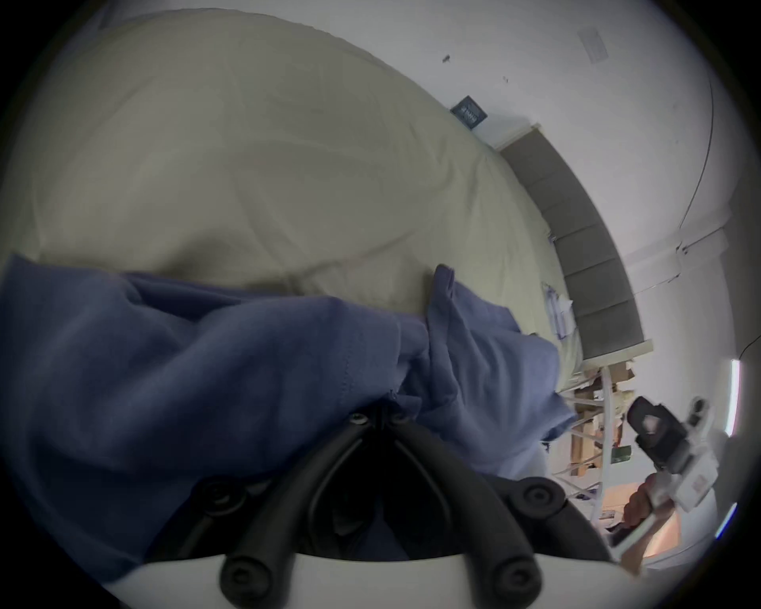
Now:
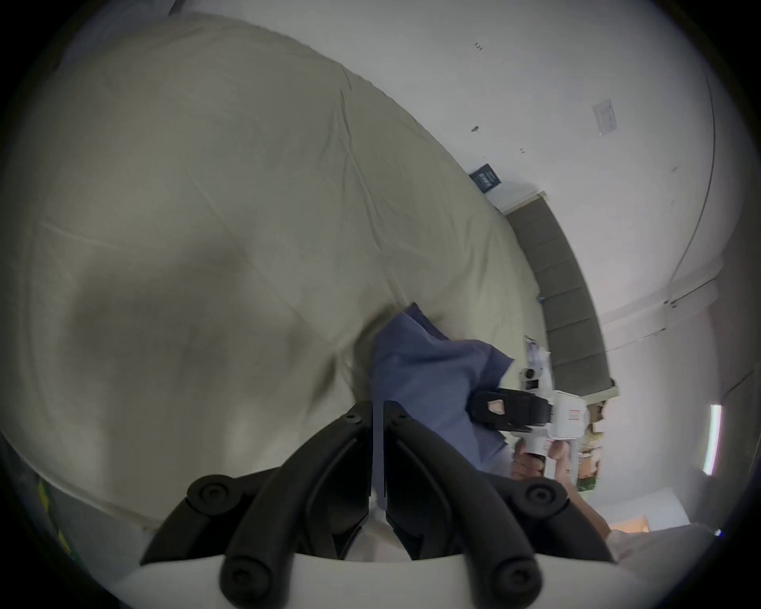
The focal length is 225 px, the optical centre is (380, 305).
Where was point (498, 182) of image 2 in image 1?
[484, 116]
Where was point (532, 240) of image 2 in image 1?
[534, 175]
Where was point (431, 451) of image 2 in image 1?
on the gripper
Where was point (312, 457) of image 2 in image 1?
on the gripper
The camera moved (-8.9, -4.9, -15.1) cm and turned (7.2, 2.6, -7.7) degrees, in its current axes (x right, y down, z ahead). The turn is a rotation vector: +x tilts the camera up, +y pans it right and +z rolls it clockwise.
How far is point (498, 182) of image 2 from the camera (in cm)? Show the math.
Same point in image 1: (484, 116)
Lens distortion: too large to triangulate
Estimated depth ≈ 106.8 cm
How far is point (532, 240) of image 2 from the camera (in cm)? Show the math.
Same point in image 1: (534, 175)
Lens distortion: too large to triangulate
Estimated depth ≈ 106.7 cm
